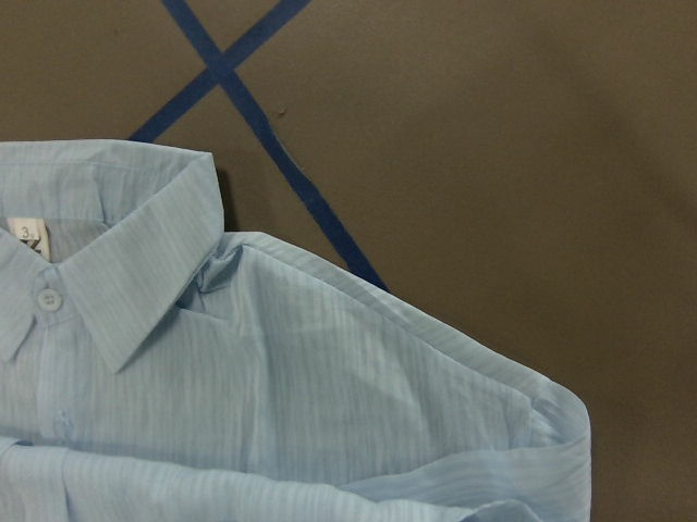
Q: Tell me how far into the scene the spot at pixel <481, 204> sits, measured from the camera.
A: approximately 22.2 cm
Q: Tell me the distance from the camera to the spot at pixel <178, 19>.
A: approximately 24.8 cm
Q: what depth is the spot at pixel <237, 108> at
A: approximately 24.4 cm
Q: For this image, determine the depth of the spot at pixel <549, 153>.
A: approximately 21.6 cm
Q: Can you tell how far the spot at pixel <172, 309> is from the camera?
A: approximately 25.0 cm
